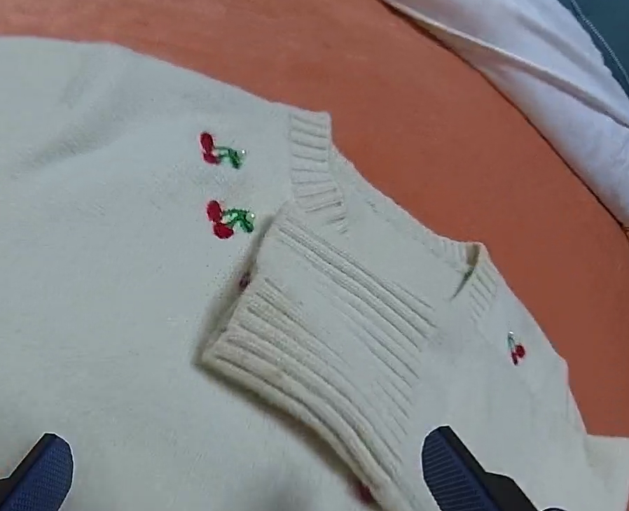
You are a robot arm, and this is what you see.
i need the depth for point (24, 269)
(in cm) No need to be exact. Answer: 11 centimetres
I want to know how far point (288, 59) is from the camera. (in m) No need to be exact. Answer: 0.29 metres
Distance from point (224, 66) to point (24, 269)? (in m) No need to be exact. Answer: 0.18 metres
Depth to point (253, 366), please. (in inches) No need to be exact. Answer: 5 inches
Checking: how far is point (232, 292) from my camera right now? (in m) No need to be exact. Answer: 0.16 metres
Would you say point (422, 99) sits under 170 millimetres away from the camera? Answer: no
